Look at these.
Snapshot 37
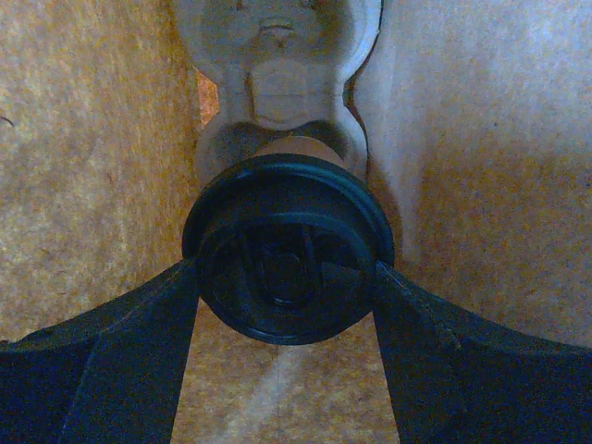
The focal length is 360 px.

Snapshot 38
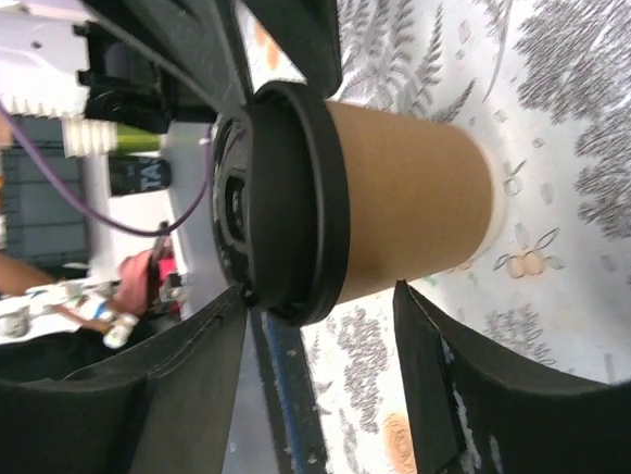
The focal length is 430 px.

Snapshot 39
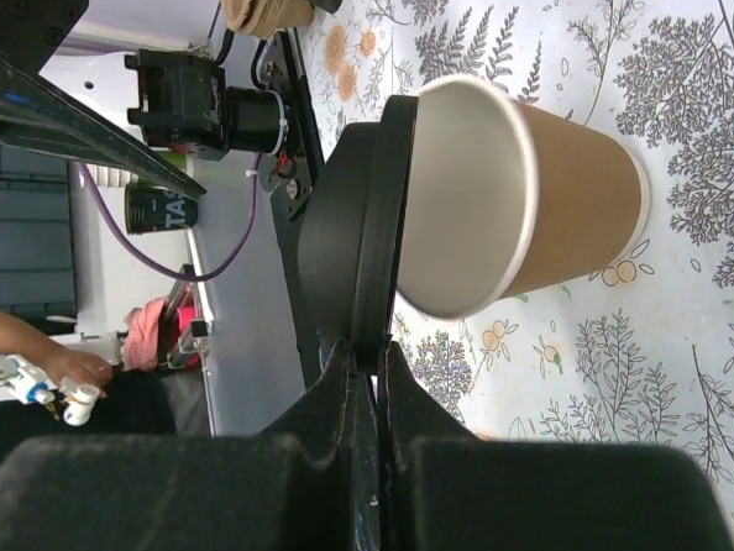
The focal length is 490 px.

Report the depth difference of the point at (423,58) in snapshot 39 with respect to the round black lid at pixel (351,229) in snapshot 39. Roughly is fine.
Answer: I'd say 20 centimeters.
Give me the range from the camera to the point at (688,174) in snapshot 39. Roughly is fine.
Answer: The camera is 19 centimeters from the point at (688,174) in snapshot 39.
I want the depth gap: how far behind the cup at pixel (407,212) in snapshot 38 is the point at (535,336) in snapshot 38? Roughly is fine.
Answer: 3 centimeters, approximately.
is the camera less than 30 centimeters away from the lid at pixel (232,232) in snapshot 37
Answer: Yes.
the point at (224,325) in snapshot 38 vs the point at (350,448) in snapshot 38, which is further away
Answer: The more distant is the point at (350,448) in snapshot 38.
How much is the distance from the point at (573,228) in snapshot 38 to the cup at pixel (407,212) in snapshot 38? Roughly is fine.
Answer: Just about 6 centimeters.
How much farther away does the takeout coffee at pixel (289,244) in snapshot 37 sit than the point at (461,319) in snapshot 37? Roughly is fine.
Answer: It's 5 centimeters deeper.
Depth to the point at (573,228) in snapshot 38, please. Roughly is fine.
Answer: 15 centimeters.
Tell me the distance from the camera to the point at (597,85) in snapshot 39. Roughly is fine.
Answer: The camera is 22 centimeters from the point at (597,85) in snapshot 39.
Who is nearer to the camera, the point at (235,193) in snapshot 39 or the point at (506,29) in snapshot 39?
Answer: Closer: the point at (506,29) in snapshot 39
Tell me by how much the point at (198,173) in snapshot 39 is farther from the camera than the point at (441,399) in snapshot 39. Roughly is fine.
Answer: 54 centimeters more distance.
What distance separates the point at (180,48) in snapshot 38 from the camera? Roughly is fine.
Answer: I'd say 16 centimeters.
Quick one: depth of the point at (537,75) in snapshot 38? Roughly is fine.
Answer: About 16 centimeters.
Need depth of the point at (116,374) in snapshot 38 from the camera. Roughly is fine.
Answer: I'd say 7 centimeters.
